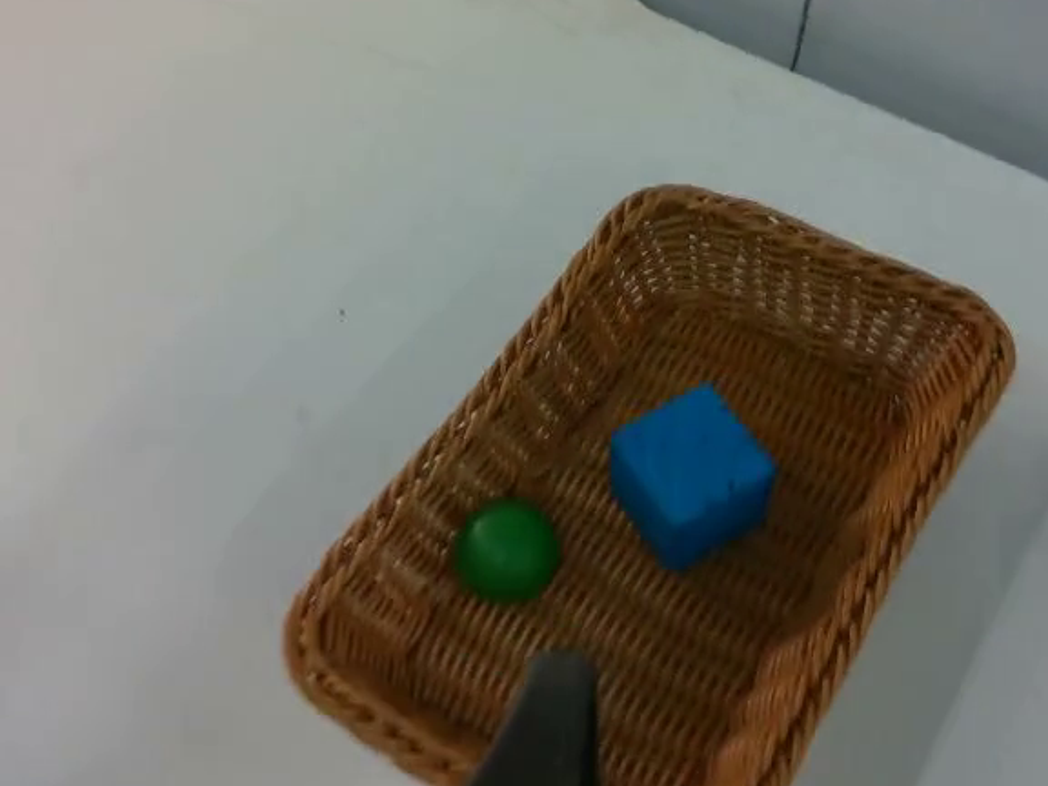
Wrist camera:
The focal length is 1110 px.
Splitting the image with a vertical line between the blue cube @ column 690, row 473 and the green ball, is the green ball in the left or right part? left
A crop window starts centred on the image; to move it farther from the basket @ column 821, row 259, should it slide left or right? left
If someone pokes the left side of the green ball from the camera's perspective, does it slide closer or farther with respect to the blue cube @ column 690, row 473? closer
